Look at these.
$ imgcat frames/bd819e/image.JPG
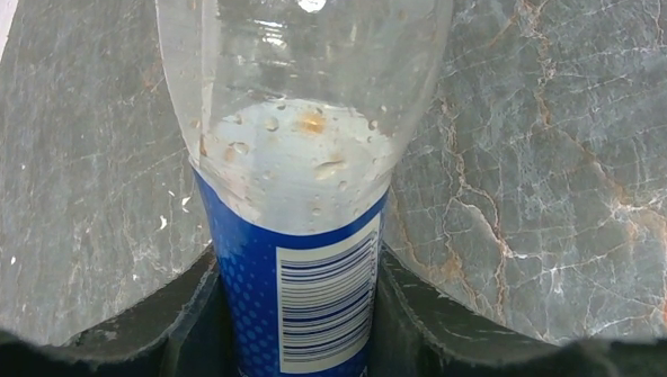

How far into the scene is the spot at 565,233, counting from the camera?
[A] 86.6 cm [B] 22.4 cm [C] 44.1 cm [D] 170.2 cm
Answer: [B] 22.4 cm
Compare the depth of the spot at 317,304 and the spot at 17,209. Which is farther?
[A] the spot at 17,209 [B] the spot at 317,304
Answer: [A] the spot at 17,209
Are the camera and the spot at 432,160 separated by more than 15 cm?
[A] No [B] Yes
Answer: [B] Yes
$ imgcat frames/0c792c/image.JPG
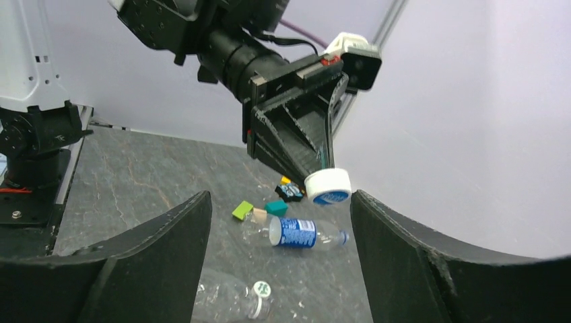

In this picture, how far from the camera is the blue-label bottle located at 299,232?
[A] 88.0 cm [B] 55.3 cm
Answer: [B] 55.3 cm
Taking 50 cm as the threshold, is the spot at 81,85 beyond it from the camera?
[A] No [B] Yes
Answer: [B] Yes
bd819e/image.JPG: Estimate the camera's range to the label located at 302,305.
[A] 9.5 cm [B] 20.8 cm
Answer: [A] 9.5 cm
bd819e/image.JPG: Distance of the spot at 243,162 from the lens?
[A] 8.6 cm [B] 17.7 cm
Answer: [A] 8.6 cm
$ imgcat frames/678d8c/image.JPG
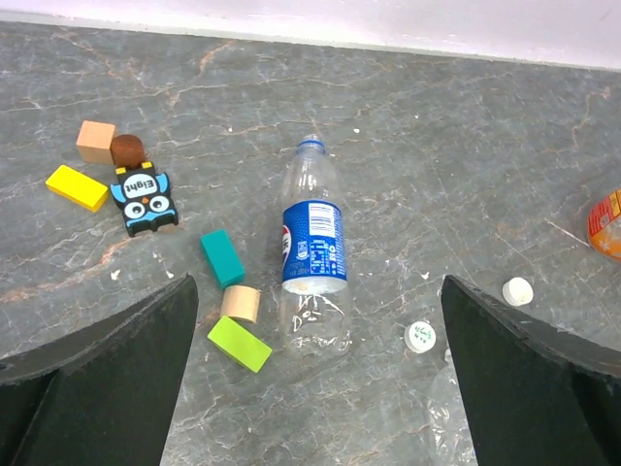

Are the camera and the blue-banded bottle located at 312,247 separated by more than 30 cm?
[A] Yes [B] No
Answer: [A] Yes
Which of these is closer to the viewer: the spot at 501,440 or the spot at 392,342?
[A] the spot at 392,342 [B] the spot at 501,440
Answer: [B] the spot at 501,440
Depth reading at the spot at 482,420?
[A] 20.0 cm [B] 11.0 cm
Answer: [B] 11.0 cm
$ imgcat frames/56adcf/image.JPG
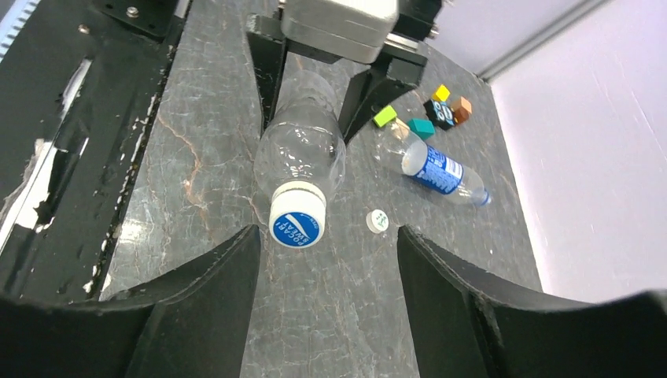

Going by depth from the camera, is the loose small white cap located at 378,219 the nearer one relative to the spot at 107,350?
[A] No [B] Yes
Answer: [A] No
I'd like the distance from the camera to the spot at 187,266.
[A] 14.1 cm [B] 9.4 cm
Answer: [B] 9.4 cm
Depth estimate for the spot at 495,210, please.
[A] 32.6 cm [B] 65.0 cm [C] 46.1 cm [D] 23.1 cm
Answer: [B] 65.0 cm
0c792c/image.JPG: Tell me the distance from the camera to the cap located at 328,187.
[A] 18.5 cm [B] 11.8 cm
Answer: [A] 18.5 cm
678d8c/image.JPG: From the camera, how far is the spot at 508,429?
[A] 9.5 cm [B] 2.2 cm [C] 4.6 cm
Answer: [A] 9.5 cm
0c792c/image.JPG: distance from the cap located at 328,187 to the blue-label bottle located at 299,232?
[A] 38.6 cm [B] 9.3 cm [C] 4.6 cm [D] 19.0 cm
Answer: [A] 38.6 cm
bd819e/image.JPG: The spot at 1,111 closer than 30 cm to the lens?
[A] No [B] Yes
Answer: [A] No
